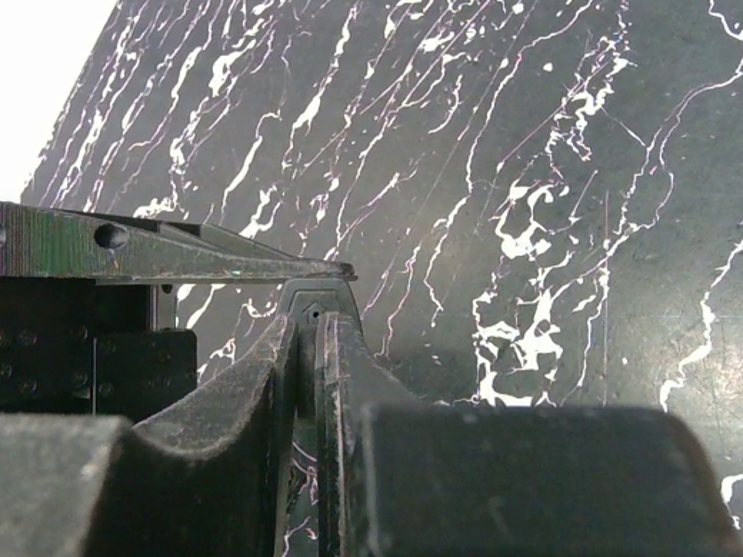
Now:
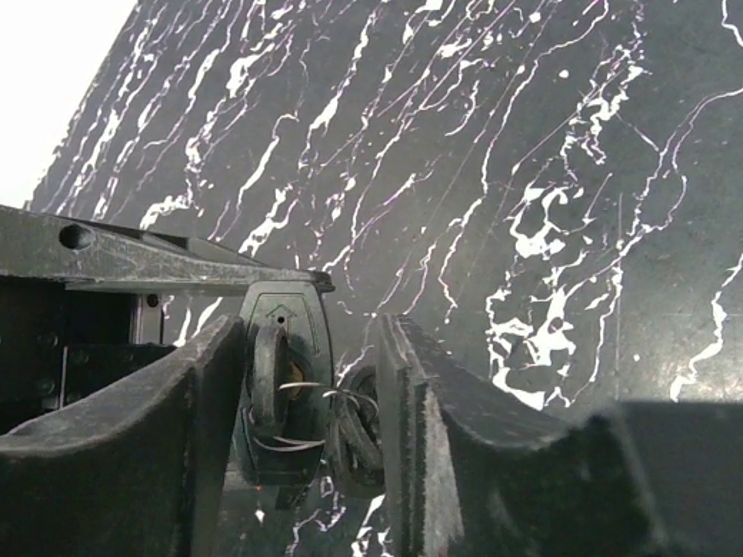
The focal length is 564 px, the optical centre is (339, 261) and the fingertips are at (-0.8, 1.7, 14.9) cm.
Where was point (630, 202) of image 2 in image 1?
[617, 200]
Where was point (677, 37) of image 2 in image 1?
[663, 27]
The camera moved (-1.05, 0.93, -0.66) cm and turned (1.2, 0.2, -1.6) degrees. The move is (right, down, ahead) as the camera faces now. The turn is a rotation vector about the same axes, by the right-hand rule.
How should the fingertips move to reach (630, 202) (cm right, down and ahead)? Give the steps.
Same point in image 1: (617, 200)
Lens distortion: small
Corrected for the turn = (617, 200) rotated by (-1.2, -0.2, 1.6) degrees = (615, 220)
Disparity in y = 220 - 202 = 18 px
Pixels from centre = 220 - 261 = -41 px
Depth = (focal length × move down - pixels from centre × move ahead) / disparity = (564 × 0.93 - (-41) × (-0.66)) / 18 = (524.52 - 27.06) / 18 = 497.46 / 18 = 27.6 cm
Right of the camera = (x - centre x) × depth / focal length = (630 - 339) × 27.6 / 564 = 14.2 cm
Down from the camera = (y - centre y) × depth / focal length = (202 - 261) × 27.6 / 564 = -2.9 cm
Offset = (right, down, depth) - fingertips = (14.2, -2.9, 27.6) - (-0.8, 1.7, 14.9) = (15.0, -4.6, 12.7) cm
Between the fingers? no
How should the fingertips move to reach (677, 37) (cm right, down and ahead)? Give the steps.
Same point in image 1: (663, 27)
Lens distortion: small
Corrected for the turn = (663, 27) rotated by (-1.2, -0.2, 1.6) degrees = (664, 50)
Disparity in x = 664 - 677 = -13 px
Pixels from centre = 664 - 339 = 325 px
Depth = (focal length × move right - pixels from centre × move ahead) / disparity = (564 × (-1.05) - 325 × (-0.66)) / (-13) = (-592.2 - (-214.5)) / (-13) = -377.7 / (-13) = 29.1 cm
Right of the camera ≈ 17.7 cm
Down from the camera ≈ -11.7 cm
Offset = (right, down, depth) - fingertips = (17.7, -11.7, 29.1) - (-0.8, 1.7, 14.9) = (18.5, -13.4, 14.2) cm
Between the fingers? no
